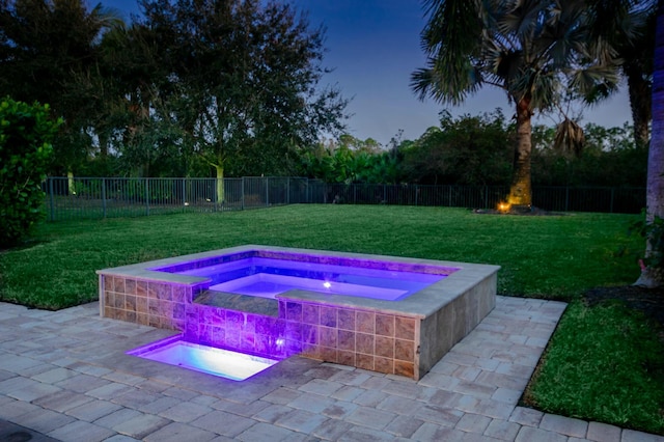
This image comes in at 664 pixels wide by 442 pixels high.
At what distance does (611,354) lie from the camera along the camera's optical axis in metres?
3.70

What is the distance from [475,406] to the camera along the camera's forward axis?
2.86 m

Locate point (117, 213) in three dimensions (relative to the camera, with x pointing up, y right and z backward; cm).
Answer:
(27, -750, -1642)

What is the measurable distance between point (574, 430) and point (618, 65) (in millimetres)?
17410

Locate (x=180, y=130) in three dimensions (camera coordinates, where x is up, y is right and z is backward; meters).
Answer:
(4.05, -6.77, -20.89)

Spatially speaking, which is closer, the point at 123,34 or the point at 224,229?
the point at 224,229

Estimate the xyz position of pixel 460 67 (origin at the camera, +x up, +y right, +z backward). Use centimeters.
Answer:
(196, 164, -601)

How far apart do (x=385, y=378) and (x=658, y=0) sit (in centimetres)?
564

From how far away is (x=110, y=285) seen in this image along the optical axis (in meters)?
4.68

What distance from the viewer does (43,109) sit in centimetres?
887

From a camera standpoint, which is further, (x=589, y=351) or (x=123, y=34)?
(x=123, y=34)

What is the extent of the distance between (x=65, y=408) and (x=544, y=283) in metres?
5.69

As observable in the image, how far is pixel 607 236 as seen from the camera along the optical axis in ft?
37.4

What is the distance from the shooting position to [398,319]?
3305 millimetres

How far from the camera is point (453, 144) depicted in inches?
857

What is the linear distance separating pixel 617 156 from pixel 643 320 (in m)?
18.1

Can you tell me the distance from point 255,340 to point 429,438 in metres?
1.84

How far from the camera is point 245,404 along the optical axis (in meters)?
2.82

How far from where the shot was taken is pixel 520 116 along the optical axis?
1673cm

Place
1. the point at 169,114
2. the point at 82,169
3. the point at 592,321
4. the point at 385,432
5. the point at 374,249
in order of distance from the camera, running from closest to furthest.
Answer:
1. the point at 385,432
2. the point at 592,321
3. the point at 374,249
4. the point at 169,114
5. the point at 82,169

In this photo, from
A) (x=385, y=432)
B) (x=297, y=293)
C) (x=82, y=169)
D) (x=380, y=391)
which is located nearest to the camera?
(x=385, y=432)

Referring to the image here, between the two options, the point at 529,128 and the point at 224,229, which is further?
the point at 529,128

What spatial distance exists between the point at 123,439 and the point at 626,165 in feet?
71.1
